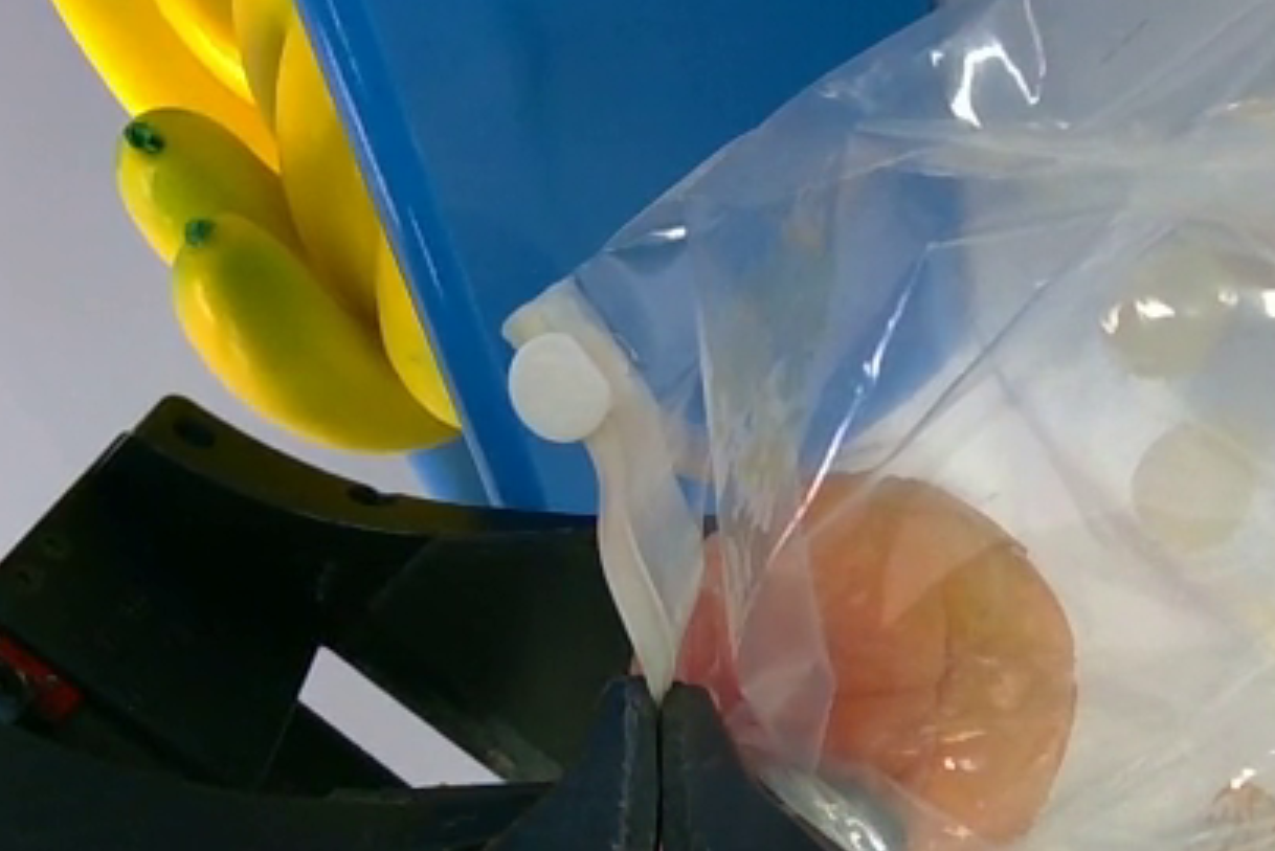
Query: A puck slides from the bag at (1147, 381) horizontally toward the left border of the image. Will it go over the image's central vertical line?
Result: Yes.
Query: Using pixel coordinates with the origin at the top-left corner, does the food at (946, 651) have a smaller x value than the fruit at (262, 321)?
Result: No.
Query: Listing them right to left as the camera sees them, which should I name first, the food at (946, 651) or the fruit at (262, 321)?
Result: The food.
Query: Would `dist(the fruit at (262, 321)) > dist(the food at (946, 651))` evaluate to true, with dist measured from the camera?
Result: Yes.
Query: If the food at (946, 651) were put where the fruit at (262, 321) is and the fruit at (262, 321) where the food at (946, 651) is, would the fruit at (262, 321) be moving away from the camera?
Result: No.
